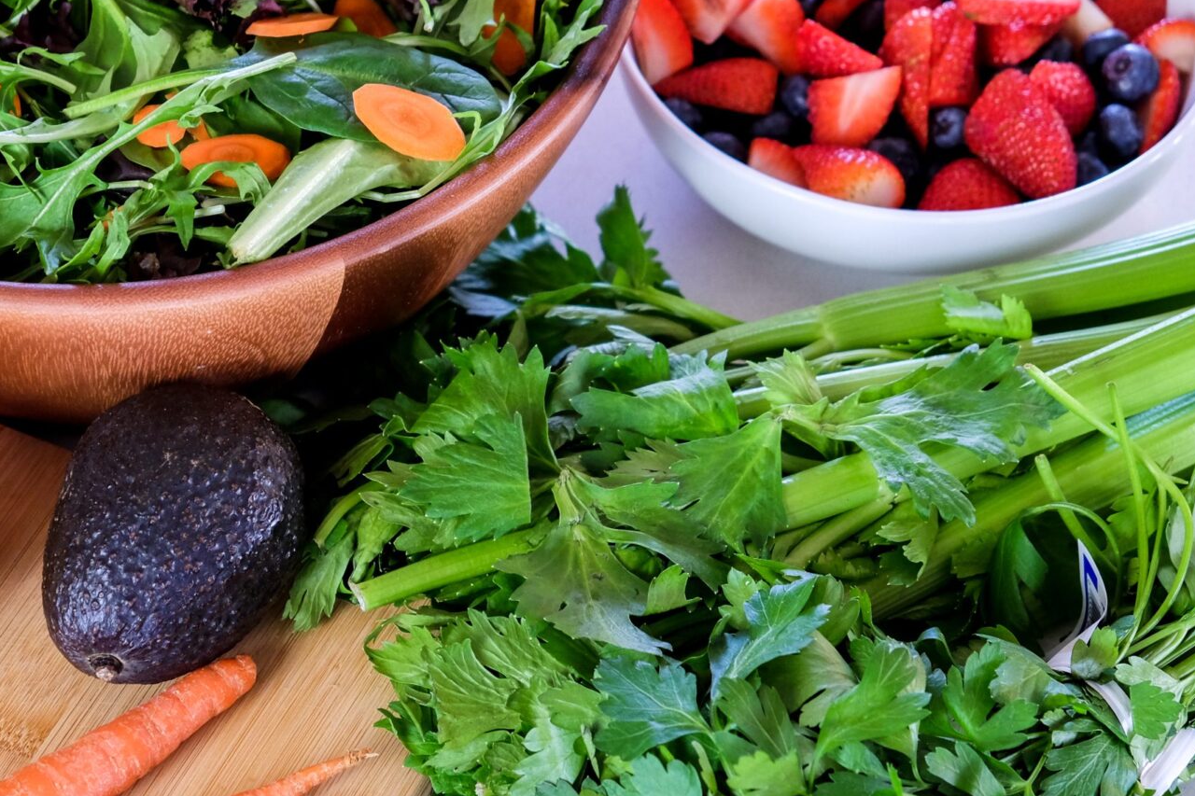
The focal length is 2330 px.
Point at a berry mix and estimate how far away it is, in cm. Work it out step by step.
Pixel: (911, 38)
Edges: (642, 1), (1186, 76)
Size in the image = √((1186 - 642)² + (76 - 1)²) = 549 px
Real size ≈ 18.6 cm
Distance = focal length · real size / size in the image = 2330 · 18.6 / 549 = 78.9 cm
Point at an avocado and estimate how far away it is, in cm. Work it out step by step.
Pixel: (171, 534)
Edges: (96, 674), (243, 398)
Size in the image = √((243 - 96)² + (674 - 398)²) = 313 px
Real size ≈ 8.9 cm
Distance = focal length · real size / size in the image = 2330 · 8.9 / 313 = 66.3 cm
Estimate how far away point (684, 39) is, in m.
0.793
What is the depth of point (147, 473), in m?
0.660
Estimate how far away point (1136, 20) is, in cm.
80.0
